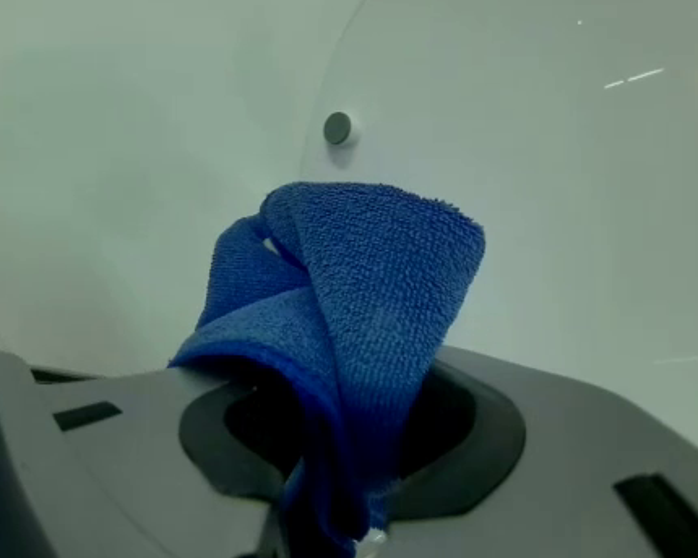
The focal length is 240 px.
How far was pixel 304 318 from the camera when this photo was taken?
8.4 centimetres

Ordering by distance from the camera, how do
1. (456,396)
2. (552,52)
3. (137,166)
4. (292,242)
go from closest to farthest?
(456,396) → (292,242) → (552,52) → (137,166)

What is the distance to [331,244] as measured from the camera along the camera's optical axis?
8.6 centimetres

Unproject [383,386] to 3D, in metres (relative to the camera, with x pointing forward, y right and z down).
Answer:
(0.076, 0.011, 0.034)

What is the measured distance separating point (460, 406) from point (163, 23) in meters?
0.815

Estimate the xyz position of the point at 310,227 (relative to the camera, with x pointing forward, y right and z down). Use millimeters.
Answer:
(90, -15, -19)

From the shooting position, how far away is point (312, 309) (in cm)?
8.8

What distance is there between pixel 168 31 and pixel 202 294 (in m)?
0.629

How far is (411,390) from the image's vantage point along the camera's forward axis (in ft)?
0.256

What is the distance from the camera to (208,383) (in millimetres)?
66

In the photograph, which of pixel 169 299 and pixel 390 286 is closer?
pixel 390 286

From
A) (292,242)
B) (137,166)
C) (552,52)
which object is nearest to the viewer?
(292,242)

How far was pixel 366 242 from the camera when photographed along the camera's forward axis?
8.1 centimetres

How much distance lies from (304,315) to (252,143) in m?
0.498

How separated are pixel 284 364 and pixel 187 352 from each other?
3.6 centimetres

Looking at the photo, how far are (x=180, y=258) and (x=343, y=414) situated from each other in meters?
0.495

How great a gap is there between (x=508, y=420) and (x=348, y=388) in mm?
47

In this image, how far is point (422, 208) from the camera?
0.257 ft

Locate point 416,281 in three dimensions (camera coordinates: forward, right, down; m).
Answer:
(0.077, 0.021, 0.001)

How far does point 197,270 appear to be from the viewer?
469 mm

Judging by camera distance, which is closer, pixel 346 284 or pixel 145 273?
pixel 346 284

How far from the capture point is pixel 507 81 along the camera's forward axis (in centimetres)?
22.9

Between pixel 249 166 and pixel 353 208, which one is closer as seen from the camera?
pixel 353 208
